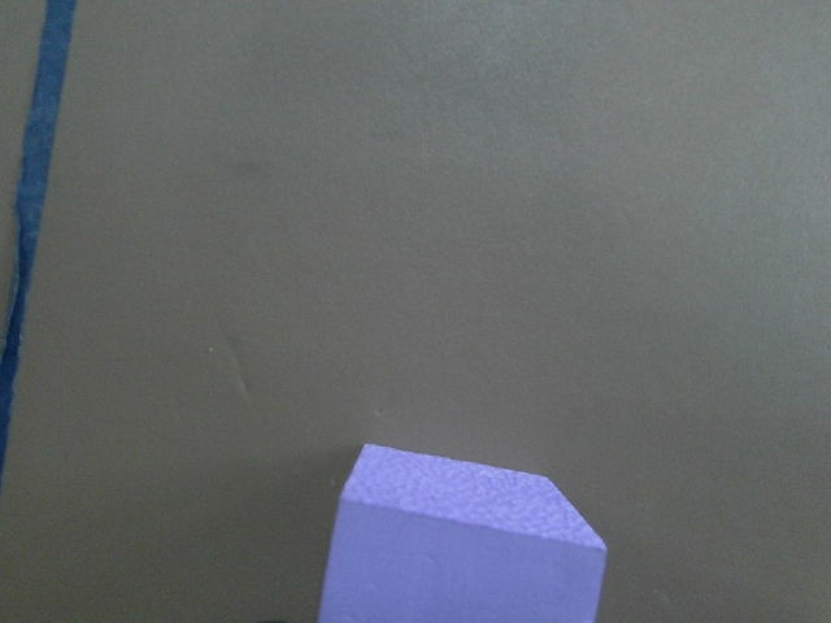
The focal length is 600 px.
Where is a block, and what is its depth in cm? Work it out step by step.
Pixel: (443, 539)
Endpoints: (334, 531), (602, 577)
Size in pixels = sqrt((602 - 334)**2 + (577 - 531)**2) = 272 px
Actual size ~ 5.9 cm
Distance from the camera = focal length * actual size / size in pixels = 600 * 5.9 / 272 = 13.0 cm
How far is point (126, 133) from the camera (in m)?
0.195
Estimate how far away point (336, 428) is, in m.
0.192
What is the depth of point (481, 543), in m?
0.132
